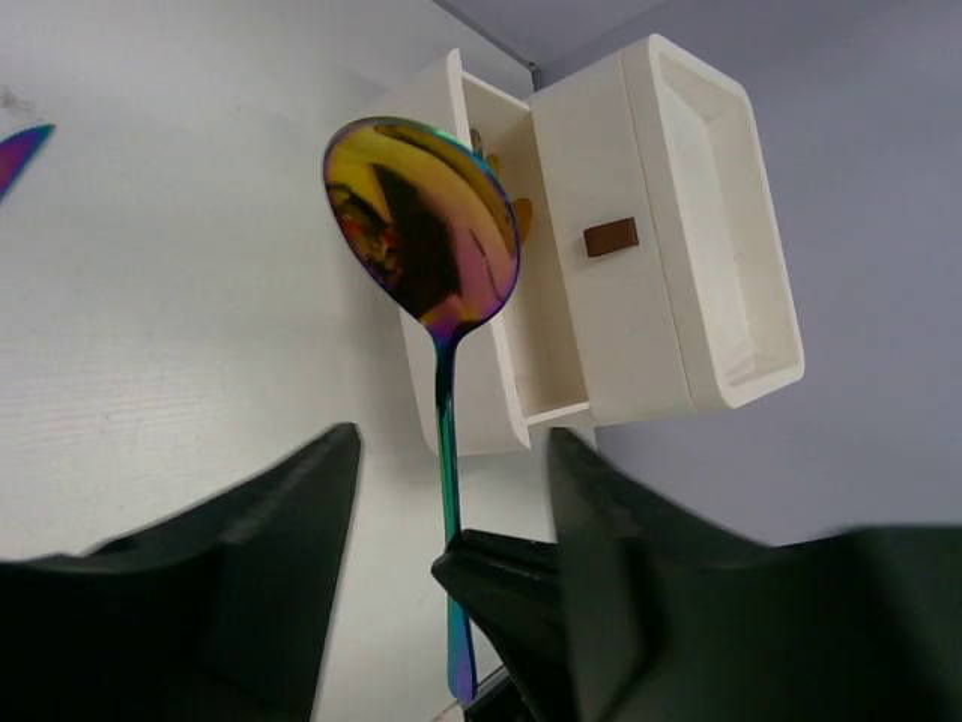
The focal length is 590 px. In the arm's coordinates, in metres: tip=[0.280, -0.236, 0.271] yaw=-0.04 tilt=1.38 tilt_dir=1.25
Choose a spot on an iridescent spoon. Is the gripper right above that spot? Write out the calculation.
Iridescent spoon: pixel (423, 211)
Where the gripper would land: (51, 504)
Gap right in the picture ≈ -0.037 m, after correcting for the viewing angle (in raw pixels, the point is right of the landing spot)
Gap up in the picture ≈ 0.040 m
Picture right, in the arm's axes = (cos(yaw), sin(yaw)) = (cos(-0.04), sin(-0.04)) = (0.999, -0.040)
Picture up, in the arm's axes = (-sin(yaw), cos(yaw)) = (0.040, 0.999)
Move = gap right · picture right + gap up · picture up = -0.037 · (0.999, -0.040) + 0.040 · (0.040, 0.999) = (-0.035, 0.041) m
Target = tip + move = (0.280, -0.236) + (-0.035, 0.041) = (0.245, -0.195) m
Length of the move = √((-0.035)² + 0.041²) = 0.054 m
Lined up (within 0.02 m)? 0.054 ≥ 0.02, so no
